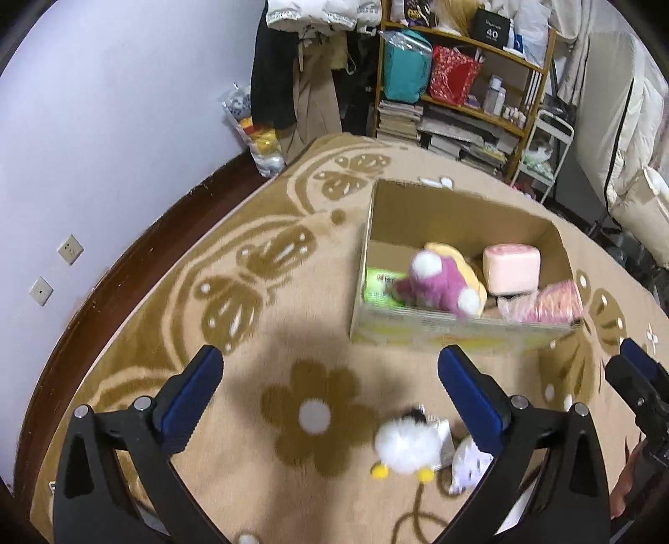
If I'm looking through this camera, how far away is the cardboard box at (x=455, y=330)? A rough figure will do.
around 0.20 m
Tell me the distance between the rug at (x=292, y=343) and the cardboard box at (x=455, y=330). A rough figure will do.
around 0.17 m
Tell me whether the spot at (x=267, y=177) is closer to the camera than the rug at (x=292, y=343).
no
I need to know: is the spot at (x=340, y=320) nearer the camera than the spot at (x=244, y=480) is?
no
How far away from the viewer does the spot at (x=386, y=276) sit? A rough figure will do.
around 0.28 m
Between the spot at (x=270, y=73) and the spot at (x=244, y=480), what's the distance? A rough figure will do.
around 1.14 m
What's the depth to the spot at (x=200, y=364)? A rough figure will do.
around 0.09 m
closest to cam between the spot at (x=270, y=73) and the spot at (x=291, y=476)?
the spot at (x=291, y=476)
